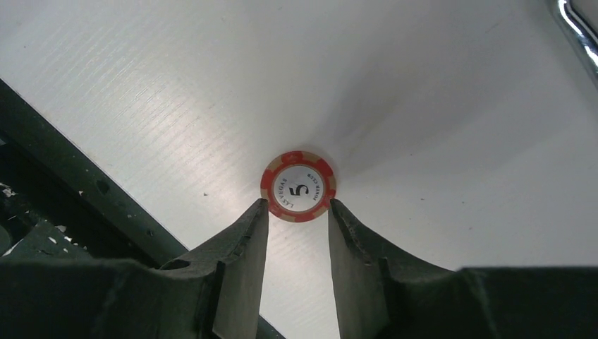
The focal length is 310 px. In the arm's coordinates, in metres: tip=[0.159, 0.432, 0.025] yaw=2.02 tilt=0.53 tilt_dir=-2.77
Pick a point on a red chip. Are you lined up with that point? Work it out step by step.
Red chip: pixel (297, 185)
Spot straight below the gripper: (297, 196)
Error right in the picture ≈ 0.001 m
Error up in the picture ≈ 0.006 m
Picture right, in the arm's axes = (cos(yaw), sin(yaw)) = (cos(2.02), sin(2.02)) = (-0.434, 0.901)
Picture up, in the arm's axes = (-sin(yaw), cos(yaw)) = (-0.901, -0.434)
Move = error right × picture right + error up × picture up = 0.001 × (-0.434, 0.901) + 0.006 × (-0.901, -0.434) = (-0.006, -0.002) m
Goal = tip + move = (0.159, 0.432) + (-0.006, -0.002) = (0.153, 0.430) m
Length of the move = √((-0.006)² + (-0.002)²) = 0.006 m
Lined up (within 0.02 m)? 0.006 < 0.02, so yes
